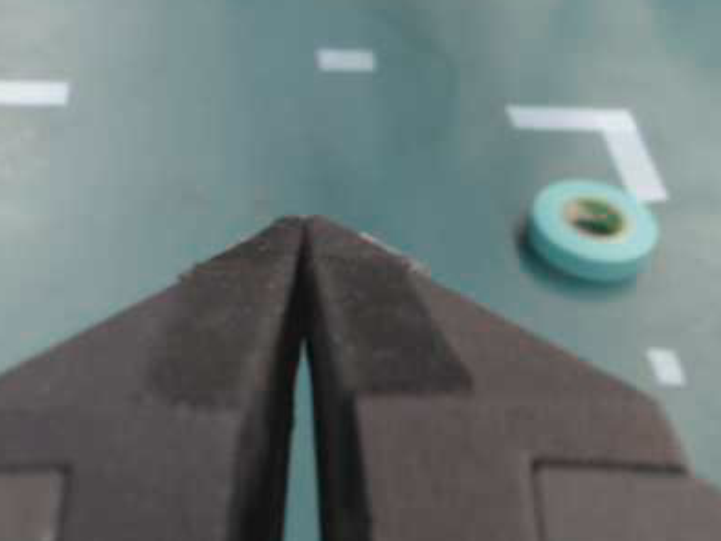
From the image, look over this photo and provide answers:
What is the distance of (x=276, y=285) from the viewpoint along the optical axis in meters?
0.120

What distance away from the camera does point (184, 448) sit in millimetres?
74

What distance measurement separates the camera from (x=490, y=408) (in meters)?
0.080

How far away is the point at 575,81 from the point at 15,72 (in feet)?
0.912

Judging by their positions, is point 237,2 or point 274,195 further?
point 237,2

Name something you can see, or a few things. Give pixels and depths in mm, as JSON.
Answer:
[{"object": "tape", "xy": [589, 230], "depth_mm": 505}]

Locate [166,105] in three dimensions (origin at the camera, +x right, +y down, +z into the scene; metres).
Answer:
(-0.091, -0.077, 0.540)

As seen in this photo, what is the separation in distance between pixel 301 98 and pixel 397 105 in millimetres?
46

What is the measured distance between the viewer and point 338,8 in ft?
2.040

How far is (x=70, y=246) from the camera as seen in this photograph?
0.465 meters

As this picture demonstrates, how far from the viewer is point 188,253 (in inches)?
18.55

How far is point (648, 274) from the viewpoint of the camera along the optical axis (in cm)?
49.8

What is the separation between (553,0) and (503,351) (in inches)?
23.13

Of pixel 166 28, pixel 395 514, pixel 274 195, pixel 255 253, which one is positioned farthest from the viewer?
pixel 166 28

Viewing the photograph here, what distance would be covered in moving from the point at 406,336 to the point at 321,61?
0.496 metres

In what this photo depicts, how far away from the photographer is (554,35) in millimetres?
626

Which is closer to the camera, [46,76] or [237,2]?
[46,76]

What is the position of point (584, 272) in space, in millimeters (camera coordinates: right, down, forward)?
(92, 1, 490)
